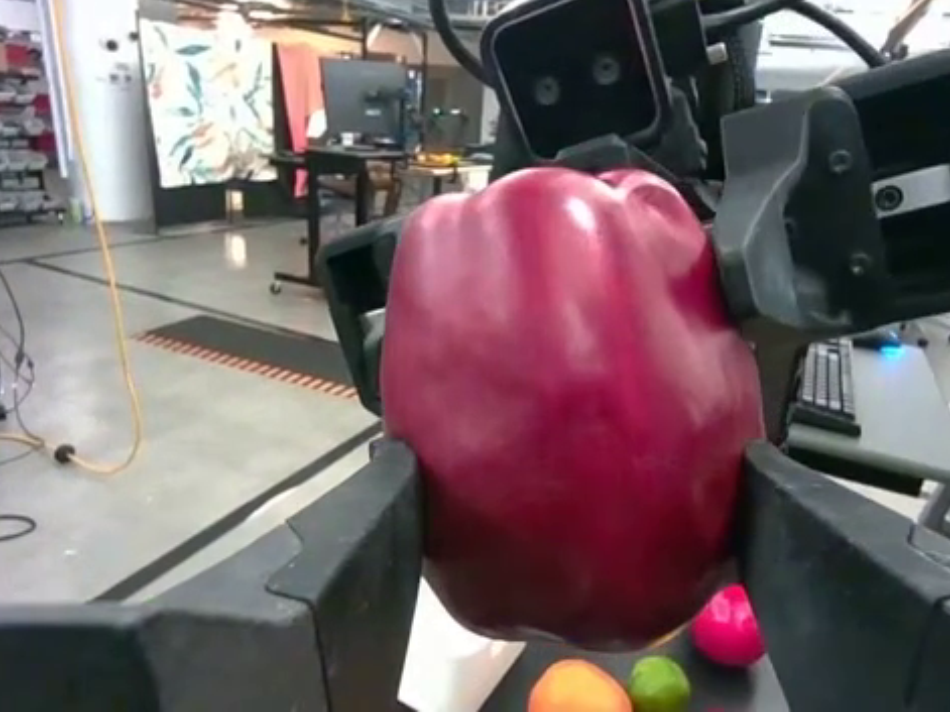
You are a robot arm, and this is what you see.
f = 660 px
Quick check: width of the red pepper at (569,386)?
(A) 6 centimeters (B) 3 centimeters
(A)
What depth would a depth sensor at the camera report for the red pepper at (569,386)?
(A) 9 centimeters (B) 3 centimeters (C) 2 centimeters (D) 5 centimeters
(A)
